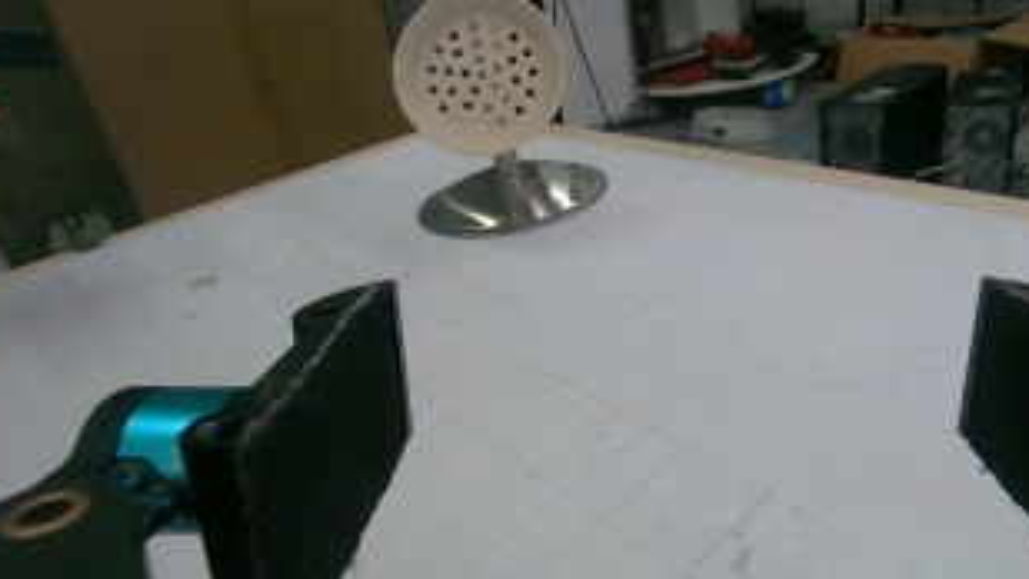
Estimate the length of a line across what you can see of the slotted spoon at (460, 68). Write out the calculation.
Real span ≈ 11.5 cm
Endpoints: (399, 88), (557, 37)
Span in pixels = √((557 − 399)² + (88 − 37)²) = 166 px
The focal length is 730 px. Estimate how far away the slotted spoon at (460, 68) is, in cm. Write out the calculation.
Depth = focal length × real span ÷ span in pixels = 730 × 11.5 ÷ 166 = 50.6 cm
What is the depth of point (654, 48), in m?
3.35
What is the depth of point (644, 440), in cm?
29.1
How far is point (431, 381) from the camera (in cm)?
35.1
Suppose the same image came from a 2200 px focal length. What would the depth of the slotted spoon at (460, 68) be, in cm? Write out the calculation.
Depth = focal length × real span ÷ span in pixels = 2200 × 11.5 ÷ 166 = 152.4 cm
